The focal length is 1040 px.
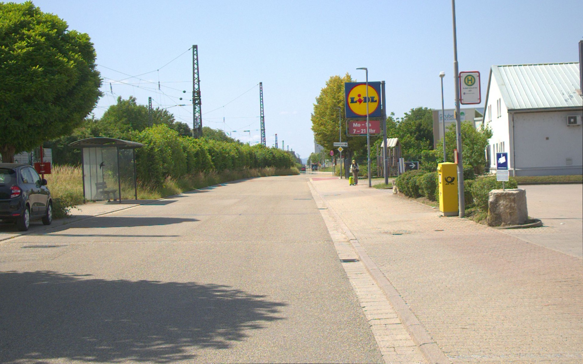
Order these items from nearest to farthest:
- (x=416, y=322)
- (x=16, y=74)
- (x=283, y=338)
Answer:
(x=283, y=338) < (x=416, y=322) < (x=16, y=74)

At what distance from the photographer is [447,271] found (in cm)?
1371

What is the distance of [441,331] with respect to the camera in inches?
354

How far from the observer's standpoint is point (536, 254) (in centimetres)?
1545

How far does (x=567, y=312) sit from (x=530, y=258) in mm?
5194

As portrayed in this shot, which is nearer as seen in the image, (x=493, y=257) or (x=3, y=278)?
(x=3, y=278)

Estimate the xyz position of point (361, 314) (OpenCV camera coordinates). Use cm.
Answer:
(71, 133, 1026)

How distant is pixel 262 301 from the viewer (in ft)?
37.1

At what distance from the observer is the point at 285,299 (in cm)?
1141

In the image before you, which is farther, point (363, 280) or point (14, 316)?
point (363, 280)

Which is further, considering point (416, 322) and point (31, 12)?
point (31, 12)

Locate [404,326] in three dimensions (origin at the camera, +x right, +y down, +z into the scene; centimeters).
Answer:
(104, 134, 944)

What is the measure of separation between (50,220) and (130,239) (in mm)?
7100

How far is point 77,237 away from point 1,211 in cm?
319

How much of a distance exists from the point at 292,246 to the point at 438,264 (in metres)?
4.42

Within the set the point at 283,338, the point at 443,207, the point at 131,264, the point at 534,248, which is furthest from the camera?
the point at 443,207

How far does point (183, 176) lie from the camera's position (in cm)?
5448

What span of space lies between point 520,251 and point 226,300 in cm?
632

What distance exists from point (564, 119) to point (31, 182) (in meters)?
41.7

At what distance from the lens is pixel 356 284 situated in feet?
41.7

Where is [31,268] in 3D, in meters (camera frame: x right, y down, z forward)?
(-3.70, 1.28, 14.91)

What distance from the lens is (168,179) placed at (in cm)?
5064

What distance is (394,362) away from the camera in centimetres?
787
